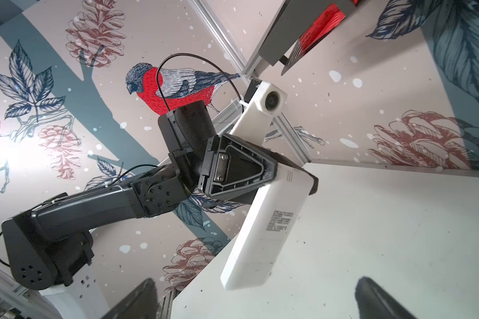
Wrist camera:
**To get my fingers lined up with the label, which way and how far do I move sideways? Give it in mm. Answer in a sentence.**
The TCP must translate sideways to align with the label, by 23 mm right.

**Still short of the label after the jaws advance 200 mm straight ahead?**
no

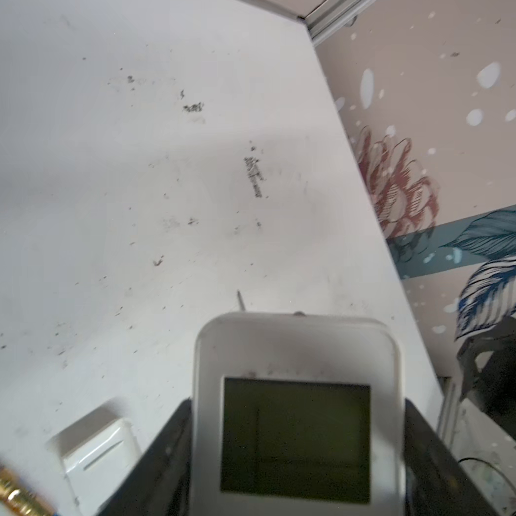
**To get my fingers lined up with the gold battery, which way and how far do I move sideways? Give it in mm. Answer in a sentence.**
The TCP must translate sideways to align with the gold battery, by 143 mm left.

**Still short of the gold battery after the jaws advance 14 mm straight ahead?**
yes

